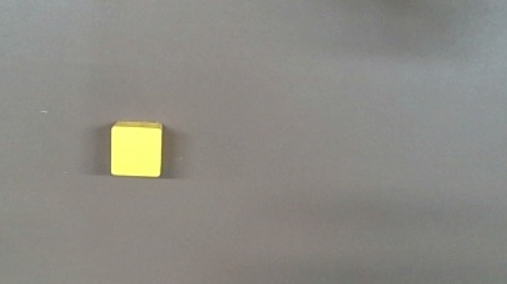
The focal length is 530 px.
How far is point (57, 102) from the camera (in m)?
0.56
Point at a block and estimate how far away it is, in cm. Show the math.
Position in the image: (134, 141)
Edge pixels: (136, 122), (136, 176)
Span in pixels = 176 - 122 = 54 px
Real span ≈ 5.4 cm
Distance from the camera = focal length * real span / span in pixels = 530 * 5.4 / 54 = 53.0 cm
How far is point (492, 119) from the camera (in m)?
0.57
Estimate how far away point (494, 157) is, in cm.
58.0
